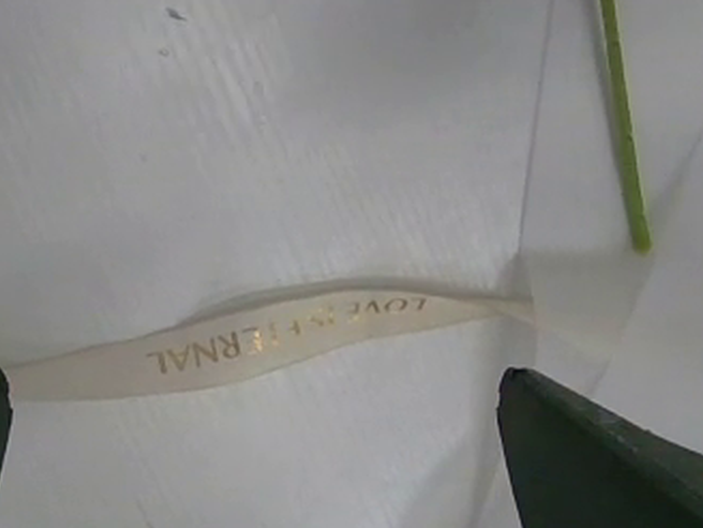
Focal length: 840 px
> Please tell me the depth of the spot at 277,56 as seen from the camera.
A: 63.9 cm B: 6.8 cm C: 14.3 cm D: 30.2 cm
D: 30.2 cm
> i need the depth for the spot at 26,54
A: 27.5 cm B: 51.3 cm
A: 27.5 cm
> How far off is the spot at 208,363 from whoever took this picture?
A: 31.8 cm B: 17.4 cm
A: 31.8 cm
